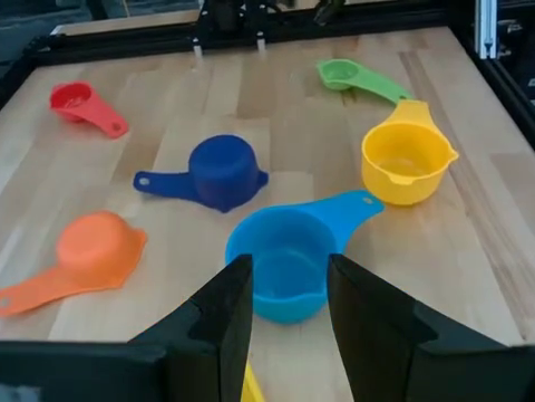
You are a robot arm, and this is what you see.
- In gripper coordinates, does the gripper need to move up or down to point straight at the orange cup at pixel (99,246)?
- In the gripper's own frame, pointing straight at the orange cup at pixel (99,246) requires the gripper to move down.
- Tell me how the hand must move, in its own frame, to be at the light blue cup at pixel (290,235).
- The hand-frame displacement from the fingertips to the light blue cup at pixel (290,235) is 1.9 centimeters right, 7.4 centimeters down and 18.6 centimeters forward.
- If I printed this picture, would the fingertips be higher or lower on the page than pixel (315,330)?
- In the picture, the fingertips appear higher than pixel (315,330).
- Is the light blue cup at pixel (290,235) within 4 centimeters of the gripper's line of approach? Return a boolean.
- False
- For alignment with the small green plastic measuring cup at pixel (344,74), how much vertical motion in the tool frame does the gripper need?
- Jog 5.6 centimeters up.
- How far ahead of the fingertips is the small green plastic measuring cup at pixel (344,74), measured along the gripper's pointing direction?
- The small green plastic measuring cup at pixel (344,74) is 41.9 centimeters ahead.
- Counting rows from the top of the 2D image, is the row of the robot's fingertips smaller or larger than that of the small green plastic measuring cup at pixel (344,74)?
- The row number is larger for the robot's fingertips.
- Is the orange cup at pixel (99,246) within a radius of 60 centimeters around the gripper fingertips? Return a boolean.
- True
